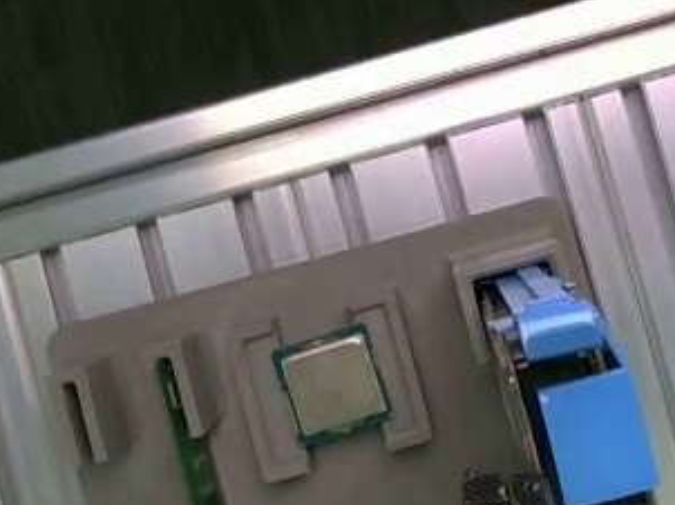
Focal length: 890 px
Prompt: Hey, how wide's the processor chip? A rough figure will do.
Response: 3cm.

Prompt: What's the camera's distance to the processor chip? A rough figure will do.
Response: 32cm.

